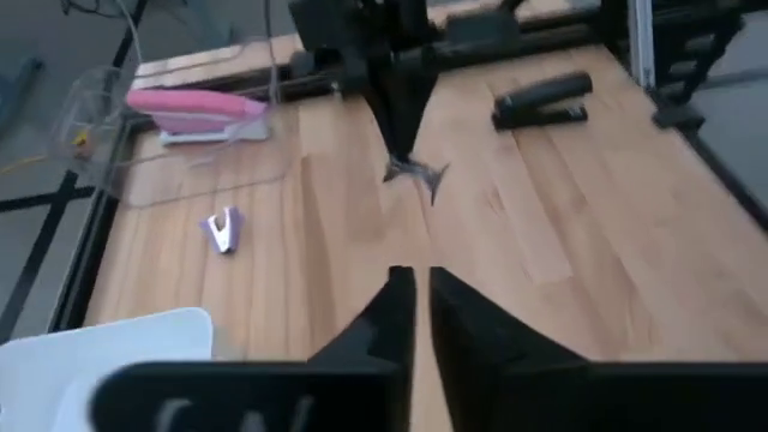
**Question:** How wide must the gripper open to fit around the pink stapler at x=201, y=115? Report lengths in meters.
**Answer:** 0.072 meters.

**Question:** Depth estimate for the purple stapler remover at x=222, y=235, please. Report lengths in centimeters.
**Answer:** 44.8 centimeters.

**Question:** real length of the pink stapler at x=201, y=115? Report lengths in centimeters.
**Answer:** 15.1 centimeters.

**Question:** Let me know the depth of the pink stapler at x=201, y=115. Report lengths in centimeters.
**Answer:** 51.0 centimeters.

